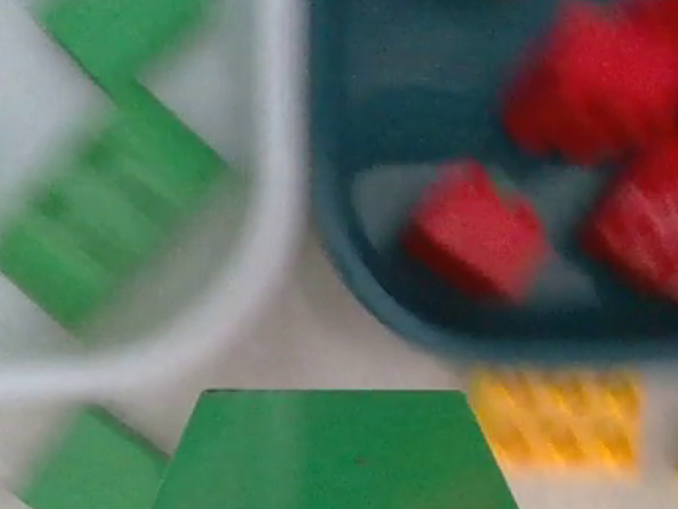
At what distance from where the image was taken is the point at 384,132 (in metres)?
0.243

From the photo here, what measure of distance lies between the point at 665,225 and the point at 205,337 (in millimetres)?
141

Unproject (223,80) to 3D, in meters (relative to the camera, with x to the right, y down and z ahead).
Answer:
(-0.034, -0.051, 0.238)

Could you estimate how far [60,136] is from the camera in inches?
9.19

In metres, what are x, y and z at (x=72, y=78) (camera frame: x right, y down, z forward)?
(-0.078, -0.051, 0.235)

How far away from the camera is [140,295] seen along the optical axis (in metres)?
0.232

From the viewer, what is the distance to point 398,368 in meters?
0.241

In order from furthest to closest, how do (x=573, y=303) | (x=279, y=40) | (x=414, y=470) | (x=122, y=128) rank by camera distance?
(x=573, y=303)
(x=122, y=128)
(x=279, y=40)
(x=414, y=470)

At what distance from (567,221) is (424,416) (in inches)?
6.95

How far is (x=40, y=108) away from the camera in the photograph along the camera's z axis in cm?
23.4

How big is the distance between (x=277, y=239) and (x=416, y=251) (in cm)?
6.4

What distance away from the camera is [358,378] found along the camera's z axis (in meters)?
0.239

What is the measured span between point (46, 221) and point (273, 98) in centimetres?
6.6

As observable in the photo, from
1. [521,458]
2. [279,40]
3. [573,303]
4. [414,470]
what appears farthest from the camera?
[573,303]

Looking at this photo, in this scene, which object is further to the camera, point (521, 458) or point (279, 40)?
point (521, 458)

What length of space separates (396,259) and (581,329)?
0.060 metres

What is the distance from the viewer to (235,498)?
65 mm

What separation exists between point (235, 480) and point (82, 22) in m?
0.184

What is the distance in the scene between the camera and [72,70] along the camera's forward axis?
23.5 centimetres

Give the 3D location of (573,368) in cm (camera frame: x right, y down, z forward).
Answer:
(5.5, 2.7, 18.1)

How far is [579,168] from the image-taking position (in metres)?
0.249

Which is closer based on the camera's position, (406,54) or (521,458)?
(521,458)

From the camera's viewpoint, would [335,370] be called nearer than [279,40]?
No
